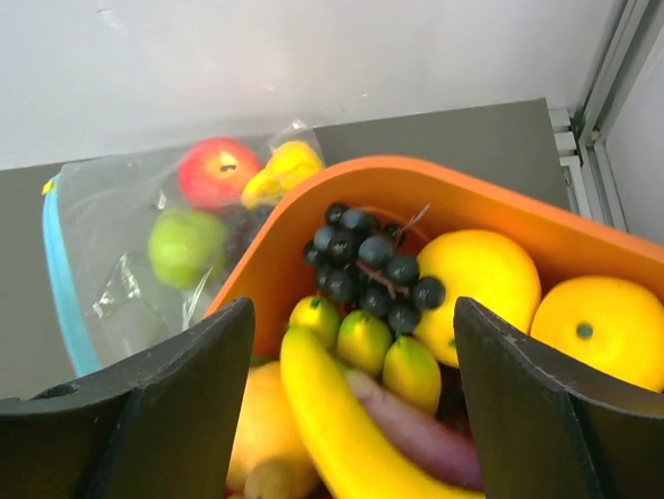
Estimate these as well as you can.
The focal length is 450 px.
(1) A laser rangefinder at the camera fires one pulse that strikes both the curved glossy yellow banana near <369, 476> and the blue zip strip near <82, 354>. Does the reflection off the curved glossy yellow banana near <369, 476> come back earlier?
A. no
B. yes
Solution: B
(2) If a depth cutoff kept only the closer of the curved glossy yellow banana near <369, 476> and the blue zip strip near <82, 354>, would the curved glossy yellow banana near <369, 476> be kept?
A. no
B. yes
Solution: B
(3) Which would a vertical shutter slit moving right-to-left across the frame expose first, the blue zip strip near <82, 354> or the curved glossy yellow banana near <369, 476>?
A. the blue zip strip
B. the curved glossy yellow banana
Solution: B
(4) Suppose the camera were aimed squarely at the curved glossy yellow banana near <369, 476>. Which way, right or left, should it pan to center the blue zip strip near <82, 354>?
A. left
B. right
Solution: A
